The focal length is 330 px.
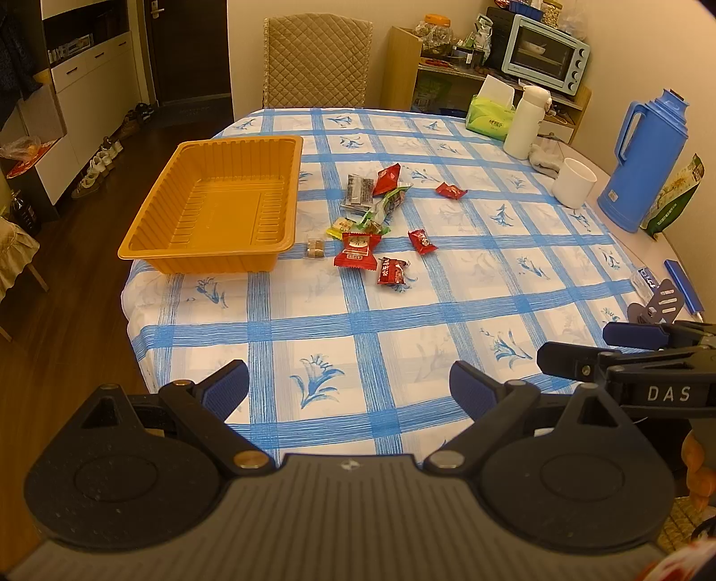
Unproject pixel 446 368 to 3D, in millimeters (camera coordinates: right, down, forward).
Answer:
(105, 93, 344)

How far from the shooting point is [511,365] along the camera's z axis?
35.1 cm

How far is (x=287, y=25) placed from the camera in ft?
3.274

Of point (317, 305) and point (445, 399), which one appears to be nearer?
point (445, 399)

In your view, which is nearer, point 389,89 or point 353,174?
point 353,174

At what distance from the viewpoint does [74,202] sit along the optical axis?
160.6cm

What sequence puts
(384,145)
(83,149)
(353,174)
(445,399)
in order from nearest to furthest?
1. (445,399)
2. (353,174)
3. (384,145)
4. (83,149)

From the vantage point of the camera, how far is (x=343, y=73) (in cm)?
118.7

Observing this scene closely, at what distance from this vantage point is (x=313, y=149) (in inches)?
24.01

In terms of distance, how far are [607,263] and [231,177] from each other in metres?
0.703

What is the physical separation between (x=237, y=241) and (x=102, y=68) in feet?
8.589

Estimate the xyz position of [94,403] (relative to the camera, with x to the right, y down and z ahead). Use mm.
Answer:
(-71, 34, 68)

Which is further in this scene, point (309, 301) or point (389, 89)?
point (389, 89)

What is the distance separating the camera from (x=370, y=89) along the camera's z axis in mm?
1435

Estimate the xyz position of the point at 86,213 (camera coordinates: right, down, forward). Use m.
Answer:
(-1.620, -0.427, 1.548)

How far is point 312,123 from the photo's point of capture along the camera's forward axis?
0.691 m

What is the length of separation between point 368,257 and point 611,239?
0.548 meters

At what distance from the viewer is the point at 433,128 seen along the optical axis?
73.3 centimetres

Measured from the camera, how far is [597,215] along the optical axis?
1.945ft

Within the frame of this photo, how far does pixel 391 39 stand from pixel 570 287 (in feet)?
4.457

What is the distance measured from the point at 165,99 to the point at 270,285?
3347 mm

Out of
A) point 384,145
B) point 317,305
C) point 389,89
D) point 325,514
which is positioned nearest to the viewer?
point 325,514

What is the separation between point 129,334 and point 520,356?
0.493m
